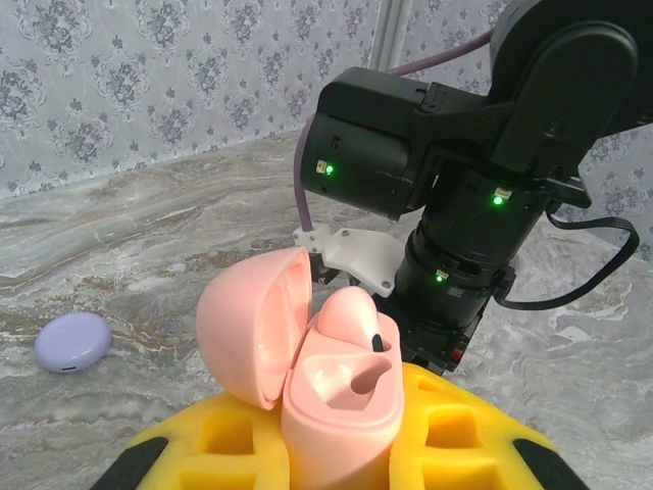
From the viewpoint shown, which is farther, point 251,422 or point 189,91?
point 189,91

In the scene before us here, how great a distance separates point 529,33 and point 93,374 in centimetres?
33.7

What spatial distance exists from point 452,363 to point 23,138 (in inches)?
19.58

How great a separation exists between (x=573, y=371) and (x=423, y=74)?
584 mm

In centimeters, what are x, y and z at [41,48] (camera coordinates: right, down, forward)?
(-30.1, -20.4, 41.0)

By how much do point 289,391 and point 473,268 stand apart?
0.569 feet

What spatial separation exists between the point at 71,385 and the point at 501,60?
33.2 centimetres

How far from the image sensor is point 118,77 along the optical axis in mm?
477

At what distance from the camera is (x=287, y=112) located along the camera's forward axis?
2.290ft

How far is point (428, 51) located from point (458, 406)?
735 mm

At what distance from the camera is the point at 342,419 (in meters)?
0.060

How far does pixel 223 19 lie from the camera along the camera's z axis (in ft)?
1.750

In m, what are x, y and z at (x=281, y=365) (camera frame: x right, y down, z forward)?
(-0.009, 0.021, 0.070)

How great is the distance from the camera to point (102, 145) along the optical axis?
0.504 m

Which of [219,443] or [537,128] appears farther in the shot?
[537,128]

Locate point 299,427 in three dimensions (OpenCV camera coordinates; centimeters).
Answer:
(-0.5, 2.7, 6.0)

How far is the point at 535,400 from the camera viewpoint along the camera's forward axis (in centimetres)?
33.3

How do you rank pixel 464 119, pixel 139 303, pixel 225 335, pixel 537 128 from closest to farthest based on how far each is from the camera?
1. pixel 225 335
2. pixel 537 128
3. pixel 464 119
4. pixel 139 303

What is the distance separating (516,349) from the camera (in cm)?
37.5

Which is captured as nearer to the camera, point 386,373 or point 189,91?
point 386,373

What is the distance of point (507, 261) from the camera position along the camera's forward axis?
0.713 ft

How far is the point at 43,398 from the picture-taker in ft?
0.898

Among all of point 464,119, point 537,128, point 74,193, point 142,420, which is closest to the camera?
point 537,128
